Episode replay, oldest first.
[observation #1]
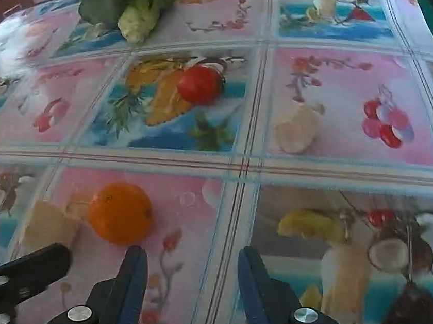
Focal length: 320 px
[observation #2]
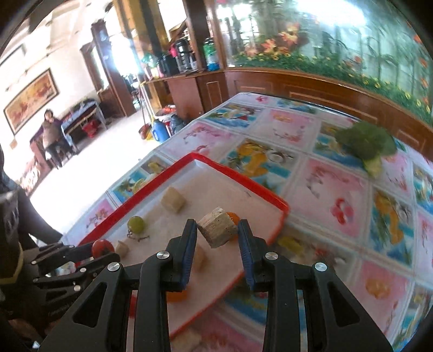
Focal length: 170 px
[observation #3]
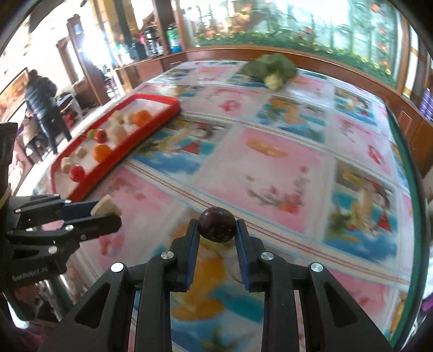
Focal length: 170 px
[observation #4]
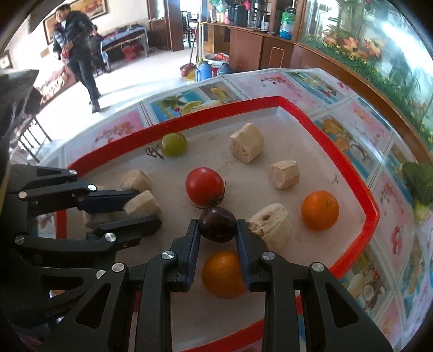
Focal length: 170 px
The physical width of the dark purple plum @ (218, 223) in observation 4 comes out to 1 in.
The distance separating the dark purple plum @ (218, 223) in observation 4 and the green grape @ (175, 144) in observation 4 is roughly 4 in.
